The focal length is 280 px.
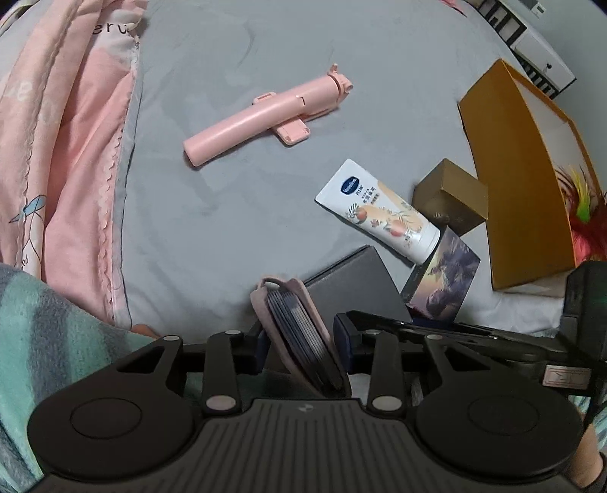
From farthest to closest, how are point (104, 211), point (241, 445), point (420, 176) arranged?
point (420, 176)
point (104, 211)
point (241, 445)

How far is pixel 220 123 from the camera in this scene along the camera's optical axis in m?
0.25

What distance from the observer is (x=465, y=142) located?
315mm

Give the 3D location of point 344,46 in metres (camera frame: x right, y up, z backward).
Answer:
(0.056, 0.313, -0.338)

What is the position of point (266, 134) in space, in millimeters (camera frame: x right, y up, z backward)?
(-43, 129, -281)

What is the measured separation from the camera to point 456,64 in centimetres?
36.6

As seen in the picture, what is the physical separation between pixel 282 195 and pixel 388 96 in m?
0.20

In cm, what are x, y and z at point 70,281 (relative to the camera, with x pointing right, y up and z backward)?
(-18.9, -2.0, -16.8)

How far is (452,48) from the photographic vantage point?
1.259 ft

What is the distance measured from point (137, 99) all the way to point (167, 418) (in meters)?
0.37

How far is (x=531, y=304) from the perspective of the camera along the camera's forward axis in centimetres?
29.1

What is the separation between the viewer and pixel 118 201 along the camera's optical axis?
230mm

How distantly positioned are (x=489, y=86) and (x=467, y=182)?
160 mm

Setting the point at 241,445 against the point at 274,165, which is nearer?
the point at 241,445

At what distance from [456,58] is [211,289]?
1.798 ft

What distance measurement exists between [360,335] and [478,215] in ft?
0.65

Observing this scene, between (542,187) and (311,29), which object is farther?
(311,29)

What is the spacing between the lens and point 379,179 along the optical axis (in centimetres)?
28.4

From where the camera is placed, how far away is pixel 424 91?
1.083 ft

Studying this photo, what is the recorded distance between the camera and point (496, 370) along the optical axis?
65mm

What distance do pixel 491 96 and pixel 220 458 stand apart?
402 mm

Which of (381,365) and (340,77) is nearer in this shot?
(381,365)

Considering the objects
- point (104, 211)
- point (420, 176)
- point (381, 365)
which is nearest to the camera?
point (381, 365)
